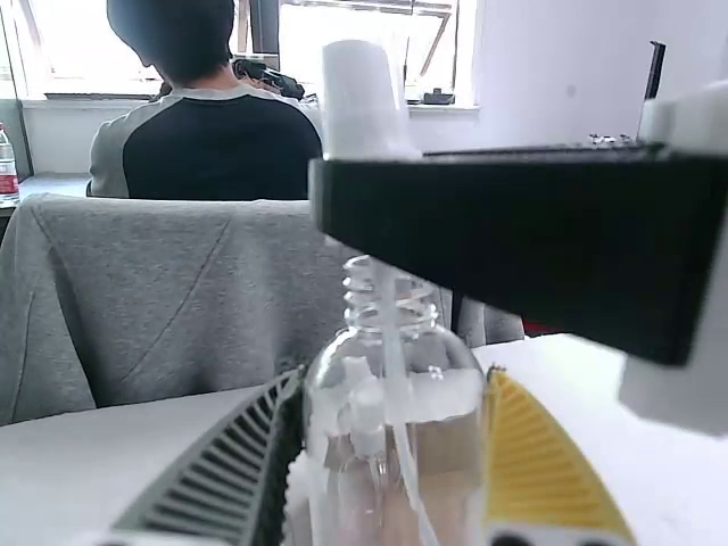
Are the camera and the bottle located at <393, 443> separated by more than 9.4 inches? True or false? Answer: False
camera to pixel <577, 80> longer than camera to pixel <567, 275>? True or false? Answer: True
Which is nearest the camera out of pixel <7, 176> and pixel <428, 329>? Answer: pixel <428, 329>
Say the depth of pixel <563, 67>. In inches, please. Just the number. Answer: 91.4
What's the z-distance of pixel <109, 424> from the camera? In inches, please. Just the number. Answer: 18.6
